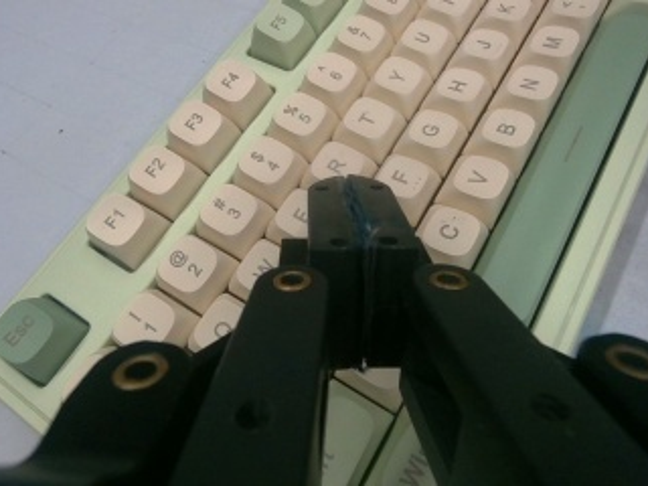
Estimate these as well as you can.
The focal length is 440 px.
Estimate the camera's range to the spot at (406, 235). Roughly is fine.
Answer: 9 centimeters
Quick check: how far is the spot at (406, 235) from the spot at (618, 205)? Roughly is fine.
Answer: 8 centimeters
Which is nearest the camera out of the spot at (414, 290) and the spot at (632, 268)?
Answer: the spot at (414, 290)
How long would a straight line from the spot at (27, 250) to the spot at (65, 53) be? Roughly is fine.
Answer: 11 centimeters
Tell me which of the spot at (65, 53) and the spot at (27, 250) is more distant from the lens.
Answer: the spot at (65, 53)
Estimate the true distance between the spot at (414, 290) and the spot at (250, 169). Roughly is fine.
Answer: 7 centimeters
